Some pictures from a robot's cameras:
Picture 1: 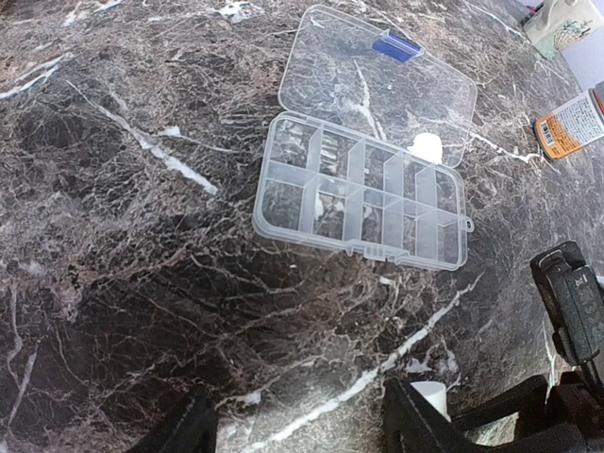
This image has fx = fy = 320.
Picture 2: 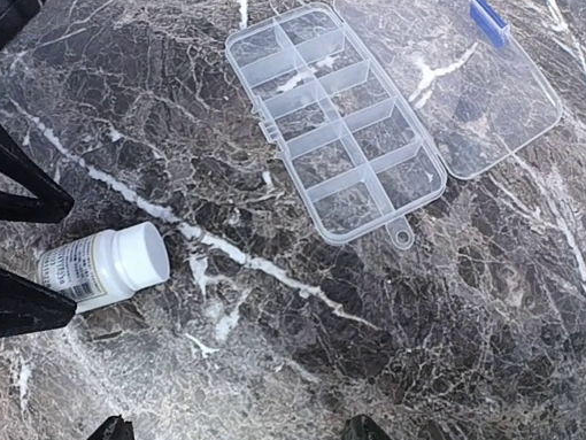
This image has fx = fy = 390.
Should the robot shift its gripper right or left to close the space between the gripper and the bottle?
left
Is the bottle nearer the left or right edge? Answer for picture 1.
right
